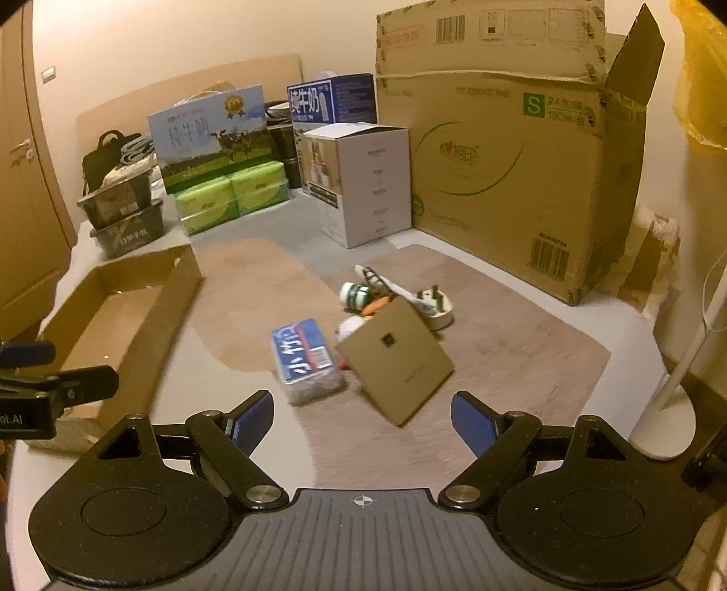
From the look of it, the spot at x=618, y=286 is 40.1 cm from the camera.
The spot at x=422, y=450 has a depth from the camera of 26.2 cm.
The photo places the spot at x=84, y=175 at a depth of 117.7 cm.
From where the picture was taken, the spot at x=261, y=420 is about 11.6 cm away.
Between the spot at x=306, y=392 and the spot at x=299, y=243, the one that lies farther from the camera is the spot at x=299, y=243.
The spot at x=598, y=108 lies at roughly 23.6 cm from the camera.
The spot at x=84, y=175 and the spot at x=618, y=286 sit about 205.3 cm from each other.
